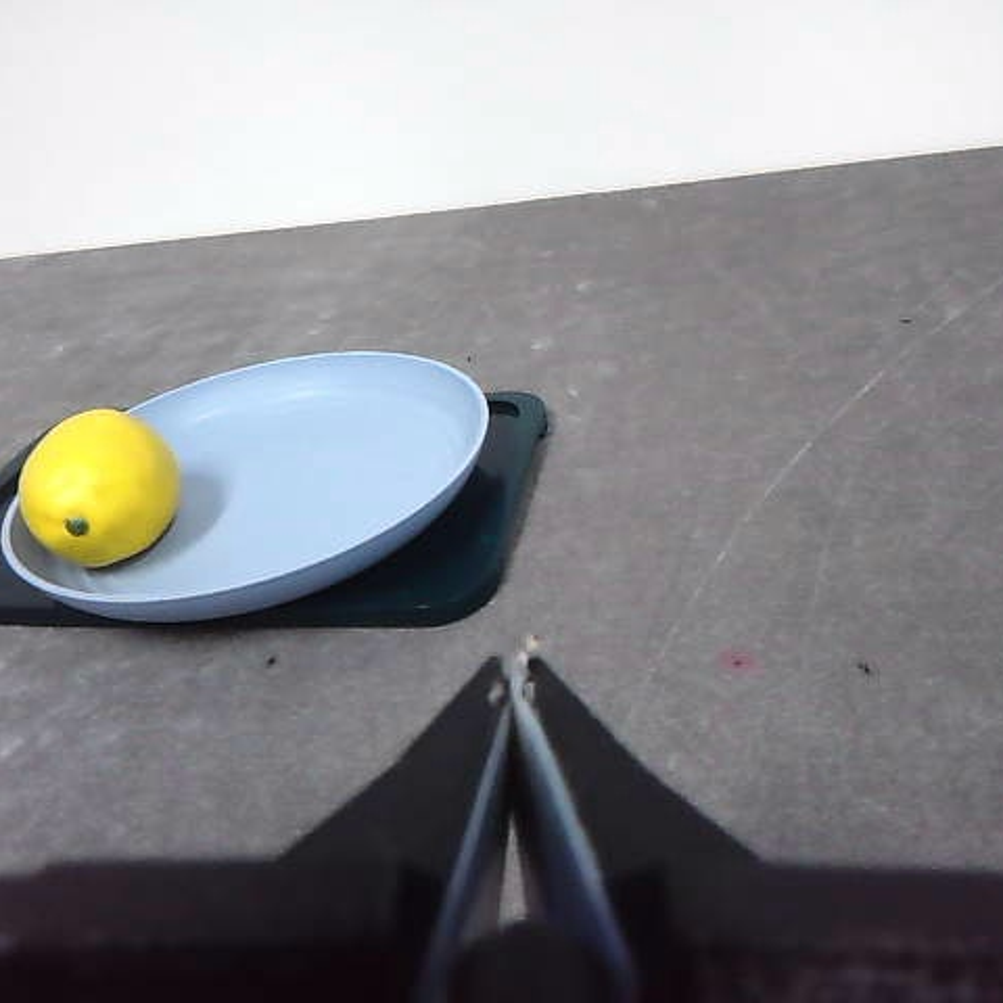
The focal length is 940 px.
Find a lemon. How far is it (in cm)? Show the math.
Position in the image: (101, 481)
Edge pixels: (43, 544), (155, 432)
Size in the image = sqrt((155 - 43)^2 + (544 - 432)^2) = 158 px
Actual size ≈ 6.0 cm
Depth = focal length * actual size / size in the image = 940 * 6.0 / 158 = 35.7 cm
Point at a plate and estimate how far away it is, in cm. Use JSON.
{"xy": [318, 460], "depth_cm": 42.2}
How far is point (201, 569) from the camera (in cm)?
36.6
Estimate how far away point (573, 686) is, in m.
0.297
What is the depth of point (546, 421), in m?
0.438
